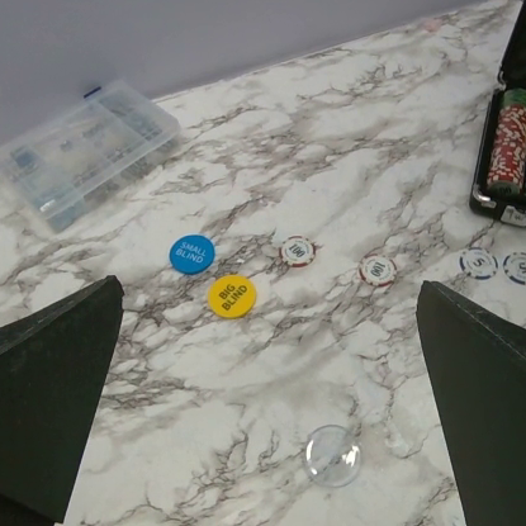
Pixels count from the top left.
The forward distance from the fingertips along the approach axis to the blue disc at column 192, row 256 is 24.9 cm.
The TCP must translate sideways to align with the yellow disc at column 231, row 295, by 5.4 cm left.
I need to move sideways to line up with the blue disc at column 192, row 256, and the move is 10.1 cm left.
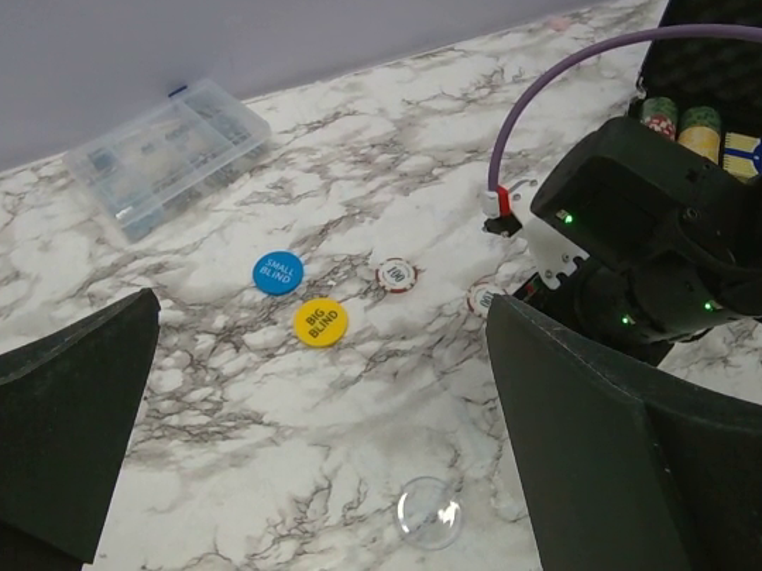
The forward distance from the fingertips along the approach axis to the blue disc is 25.0 cm.
The TCP must translate sideways to align with the blue disc, by 5.8 cm left.
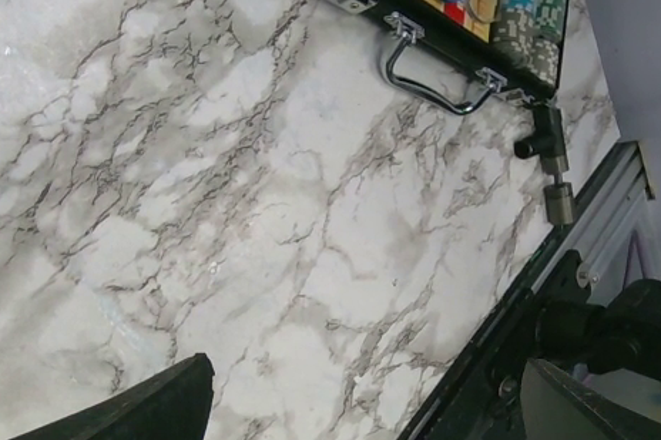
The forward distance from the fingertips along the approach axis to the silver handle is 31.8 cm.
The TCP must translate sideways to align with the silver handle, by 1.8 cm right.
